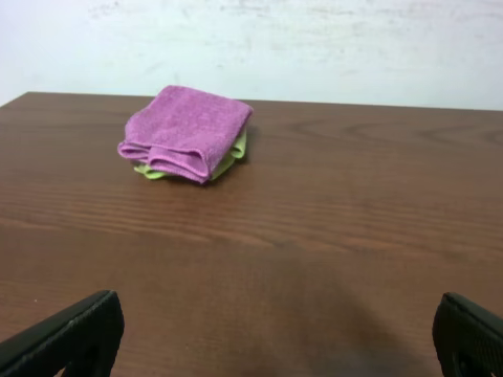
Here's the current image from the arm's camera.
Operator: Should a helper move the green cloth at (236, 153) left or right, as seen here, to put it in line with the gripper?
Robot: right
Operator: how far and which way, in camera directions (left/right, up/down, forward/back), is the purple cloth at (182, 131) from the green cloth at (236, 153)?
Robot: 6.0 cm left, 2.4 cm up, 1.9 cm back
